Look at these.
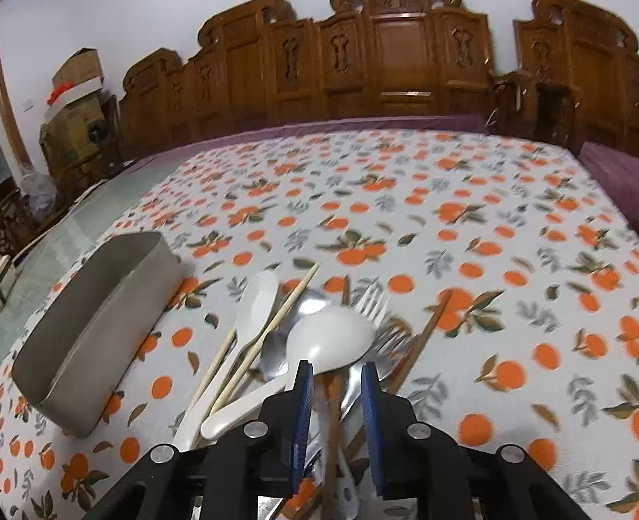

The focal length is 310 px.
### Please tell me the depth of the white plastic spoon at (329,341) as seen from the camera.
18 cm

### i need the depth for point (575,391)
13 cm

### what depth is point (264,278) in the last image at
25 cm

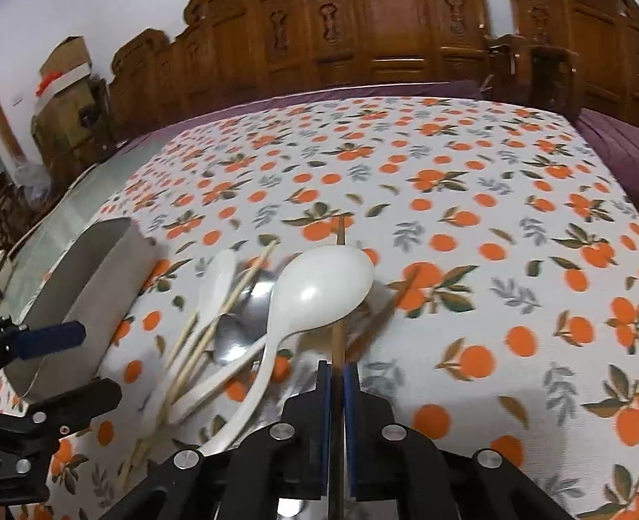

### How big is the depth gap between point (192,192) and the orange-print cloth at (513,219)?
16 cm

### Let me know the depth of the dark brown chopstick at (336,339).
14 cm

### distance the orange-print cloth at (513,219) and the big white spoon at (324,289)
19 cm

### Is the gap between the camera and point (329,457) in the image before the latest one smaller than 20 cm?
Yes

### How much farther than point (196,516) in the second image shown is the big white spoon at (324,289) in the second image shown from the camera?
10 cm

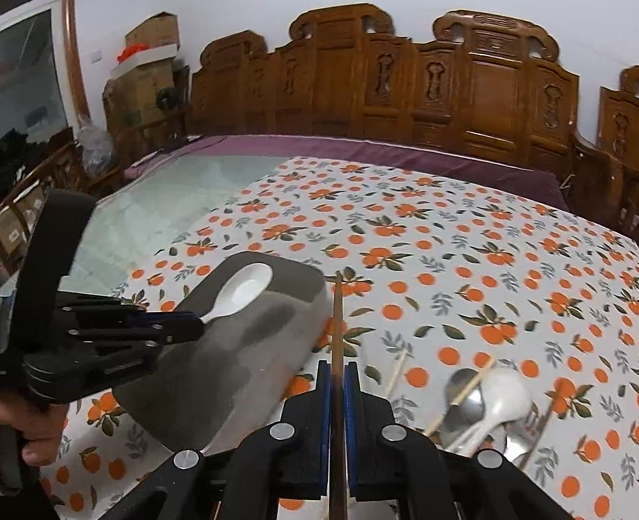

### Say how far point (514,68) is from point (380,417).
133 cm

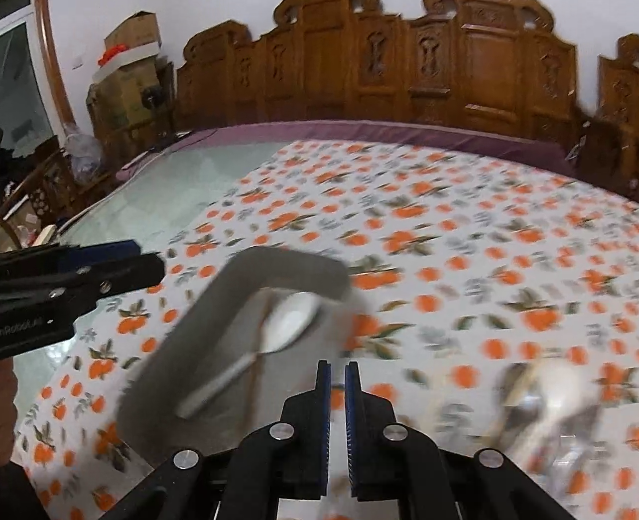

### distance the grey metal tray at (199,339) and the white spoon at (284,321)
8 cm

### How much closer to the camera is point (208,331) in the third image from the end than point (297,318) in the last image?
5 cm

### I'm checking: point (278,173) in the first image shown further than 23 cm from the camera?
Yes

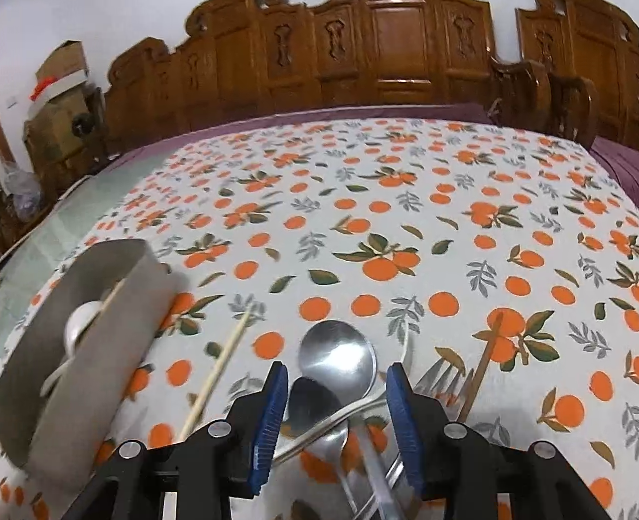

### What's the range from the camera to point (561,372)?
13 cm

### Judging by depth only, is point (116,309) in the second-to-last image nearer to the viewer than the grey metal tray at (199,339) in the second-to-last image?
No

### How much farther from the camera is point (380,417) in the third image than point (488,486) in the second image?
3 cm

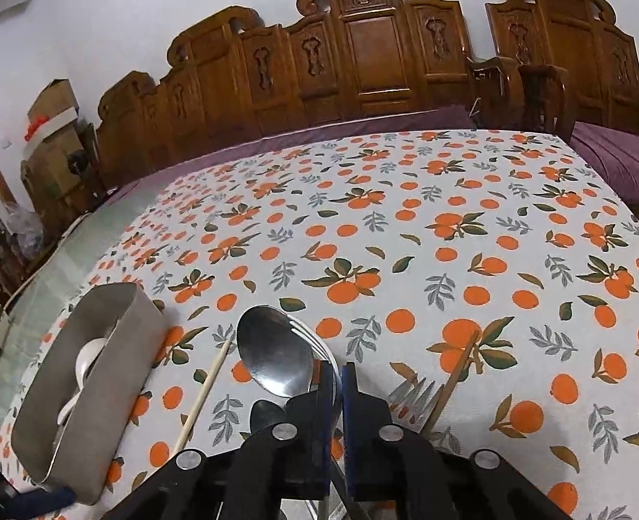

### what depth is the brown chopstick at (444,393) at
16 cm

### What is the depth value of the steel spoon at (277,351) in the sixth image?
15 cm

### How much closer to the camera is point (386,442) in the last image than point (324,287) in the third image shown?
21 cm

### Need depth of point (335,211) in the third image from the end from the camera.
42 cm

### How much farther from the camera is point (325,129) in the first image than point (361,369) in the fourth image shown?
82 cm

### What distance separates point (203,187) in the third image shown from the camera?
68 cm

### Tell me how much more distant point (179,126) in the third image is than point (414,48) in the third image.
73 cm

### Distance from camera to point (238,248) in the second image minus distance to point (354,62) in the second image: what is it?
-73 cm

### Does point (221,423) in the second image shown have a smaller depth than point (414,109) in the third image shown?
Yes

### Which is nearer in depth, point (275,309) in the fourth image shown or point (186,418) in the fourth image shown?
Point (186,418) in the fourth image shown

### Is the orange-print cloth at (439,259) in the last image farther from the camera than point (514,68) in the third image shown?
No

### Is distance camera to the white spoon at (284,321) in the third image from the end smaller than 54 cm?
Yes

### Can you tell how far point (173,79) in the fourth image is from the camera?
162 cm

